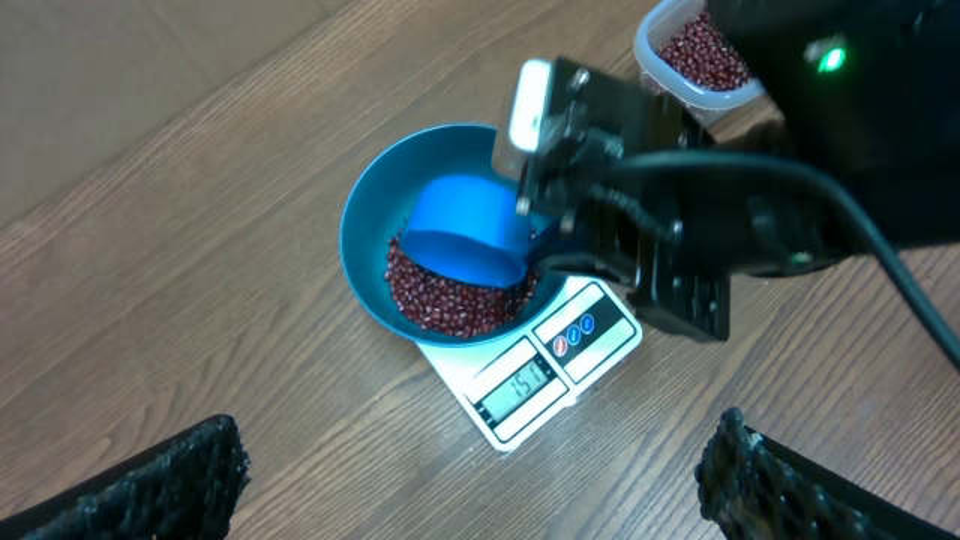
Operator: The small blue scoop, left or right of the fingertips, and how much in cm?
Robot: It comes to 0.8 centimeters to the left.
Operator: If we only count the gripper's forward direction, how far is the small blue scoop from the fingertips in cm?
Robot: 19.8 centimeters.
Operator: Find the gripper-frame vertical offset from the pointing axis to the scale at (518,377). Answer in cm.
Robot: Shift 17.3 centimeters down.
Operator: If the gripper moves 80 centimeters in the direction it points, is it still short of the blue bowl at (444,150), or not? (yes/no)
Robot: No
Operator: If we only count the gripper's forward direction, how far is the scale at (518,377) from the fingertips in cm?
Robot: Something like 24.0 centimeters.
